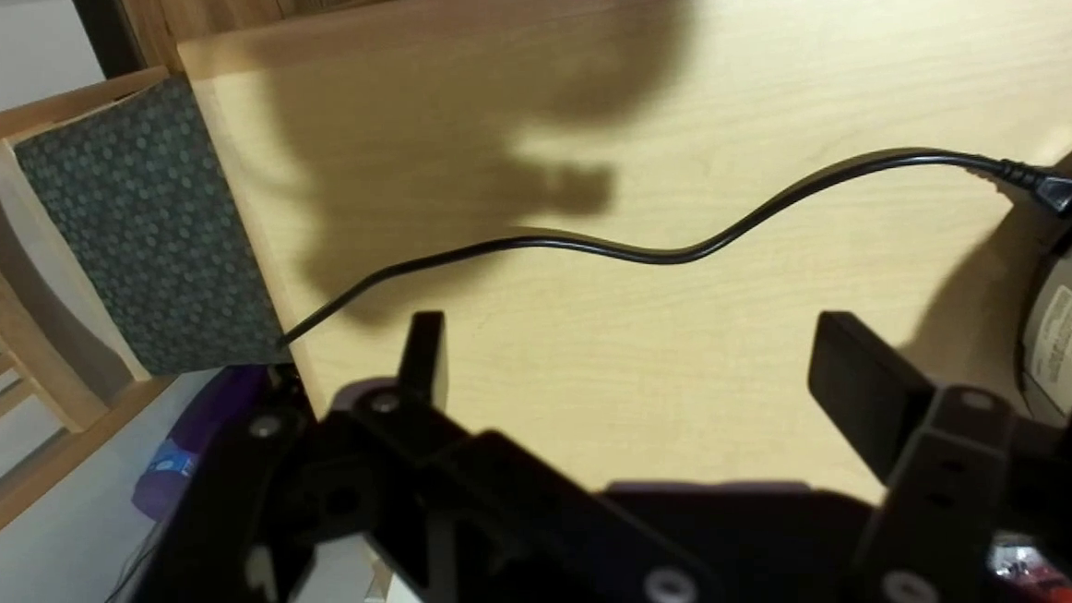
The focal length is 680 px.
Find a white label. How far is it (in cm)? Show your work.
Position in the image: (1062, 355)
Opposite edges: (1062, 285), (1062, 411)
Span in the image = 411 - 285 = 126 px
Real span: about 6.7 cm
Distance from the camera = focal length * real span / span in the image = 680 * 6.7 / 126 = 36.2 cm
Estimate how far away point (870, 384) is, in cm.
13.6
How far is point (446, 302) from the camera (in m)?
0.512
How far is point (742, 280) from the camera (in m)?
0.463
